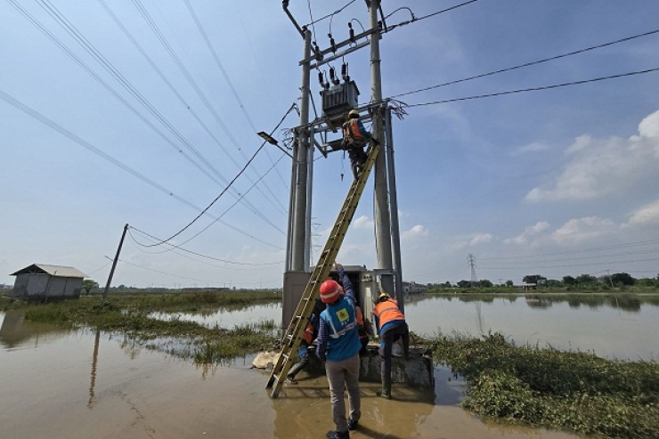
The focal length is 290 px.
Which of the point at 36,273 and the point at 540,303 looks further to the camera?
the point at 540,303

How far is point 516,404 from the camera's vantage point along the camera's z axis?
4543 millimetres

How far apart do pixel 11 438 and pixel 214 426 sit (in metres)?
2.55

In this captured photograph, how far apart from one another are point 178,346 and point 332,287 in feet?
28.1

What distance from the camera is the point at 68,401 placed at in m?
5.20

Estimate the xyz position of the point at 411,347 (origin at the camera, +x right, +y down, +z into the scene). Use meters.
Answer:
(1.79, 2.79, 6.40)

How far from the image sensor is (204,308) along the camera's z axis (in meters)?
26.7

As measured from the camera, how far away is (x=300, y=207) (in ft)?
30.7

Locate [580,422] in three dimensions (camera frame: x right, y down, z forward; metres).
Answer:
(3.48, 2.82, 4.09)

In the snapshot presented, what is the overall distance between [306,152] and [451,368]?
751cm

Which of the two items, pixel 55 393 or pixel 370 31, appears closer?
pixel 55 393

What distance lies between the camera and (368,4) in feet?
30.8

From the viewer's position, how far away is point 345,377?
409cm

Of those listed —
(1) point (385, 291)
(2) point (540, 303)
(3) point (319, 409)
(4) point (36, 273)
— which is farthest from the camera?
(2) point (540, 303)

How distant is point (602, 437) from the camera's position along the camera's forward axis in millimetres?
3816

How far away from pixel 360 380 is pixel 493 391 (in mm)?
2528

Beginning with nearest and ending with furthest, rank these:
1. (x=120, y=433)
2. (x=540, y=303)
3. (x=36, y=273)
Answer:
1. (x=120, y=433)
2. (x=36, y=273)
3. (x=540, y=303)

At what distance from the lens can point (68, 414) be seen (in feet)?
15.2

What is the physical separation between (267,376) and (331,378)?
133 inches

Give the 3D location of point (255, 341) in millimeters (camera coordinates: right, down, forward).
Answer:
(-2582, 4236, 10227)

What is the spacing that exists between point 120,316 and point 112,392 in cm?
1322

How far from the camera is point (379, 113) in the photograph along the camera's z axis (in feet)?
27.2

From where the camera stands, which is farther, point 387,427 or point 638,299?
point 638,299
